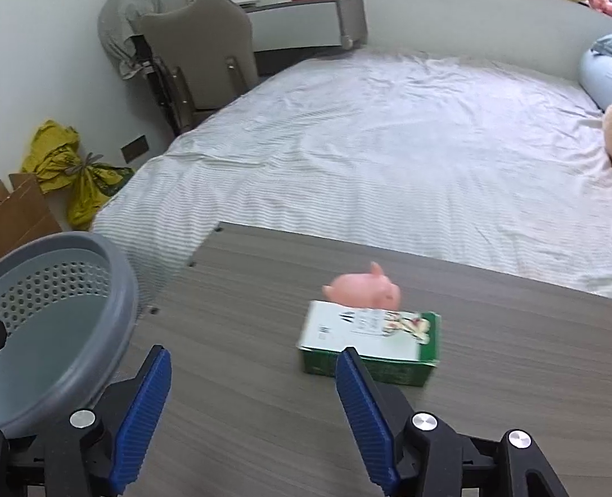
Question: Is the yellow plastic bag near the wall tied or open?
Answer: Tied

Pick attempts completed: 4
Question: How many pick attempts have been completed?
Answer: A total of 4 pick attempts have been completed.

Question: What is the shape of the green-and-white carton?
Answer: A rectangular box

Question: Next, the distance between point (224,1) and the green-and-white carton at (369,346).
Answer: It's about 1137 millimeters.

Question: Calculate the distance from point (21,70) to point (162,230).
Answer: Approximately 1166 millimeters.

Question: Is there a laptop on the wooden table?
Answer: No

